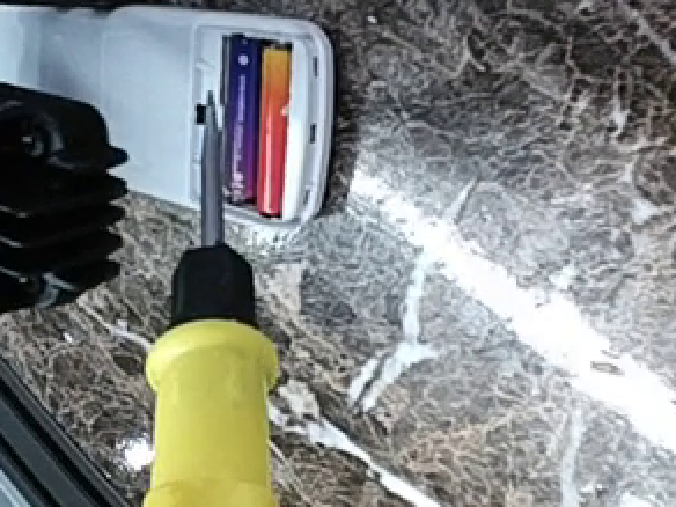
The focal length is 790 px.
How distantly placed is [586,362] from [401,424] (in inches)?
2.18

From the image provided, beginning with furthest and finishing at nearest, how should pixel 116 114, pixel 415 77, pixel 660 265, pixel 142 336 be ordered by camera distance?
pixel 142 336, pixel 116 114, pixel 415 77, pixel 660 265

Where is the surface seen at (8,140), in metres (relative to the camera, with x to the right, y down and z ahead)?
(-0.050, -0.017, 0.111)

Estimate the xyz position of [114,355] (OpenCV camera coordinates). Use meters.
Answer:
(-0.078, 0.037, 0.271)

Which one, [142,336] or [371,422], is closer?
[371,422]

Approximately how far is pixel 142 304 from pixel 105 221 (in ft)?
0.45

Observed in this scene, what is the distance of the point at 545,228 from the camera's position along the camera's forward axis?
18.0cm

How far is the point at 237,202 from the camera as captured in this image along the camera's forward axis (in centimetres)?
21.3

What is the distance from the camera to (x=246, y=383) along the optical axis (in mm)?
104

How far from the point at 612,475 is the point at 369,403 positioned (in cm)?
6.9

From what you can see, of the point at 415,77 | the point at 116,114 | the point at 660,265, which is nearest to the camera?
the point at 660,265

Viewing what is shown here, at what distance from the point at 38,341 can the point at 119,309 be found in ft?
0.18

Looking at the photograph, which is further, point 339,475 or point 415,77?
point 339,475

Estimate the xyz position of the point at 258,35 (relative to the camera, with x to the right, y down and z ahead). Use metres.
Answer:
(-0.020, -0.055, 0.193)

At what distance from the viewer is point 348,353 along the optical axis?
217 mm

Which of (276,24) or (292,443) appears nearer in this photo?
(276,24)

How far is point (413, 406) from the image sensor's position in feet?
0.69

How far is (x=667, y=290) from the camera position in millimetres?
168

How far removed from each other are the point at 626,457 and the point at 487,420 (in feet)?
0.12

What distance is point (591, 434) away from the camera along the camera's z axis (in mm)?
185

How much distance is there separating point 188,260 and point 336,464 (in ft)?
0.41

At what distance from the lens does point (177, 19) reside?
199mm

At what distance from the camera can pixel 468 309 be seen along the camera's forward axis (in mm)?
195
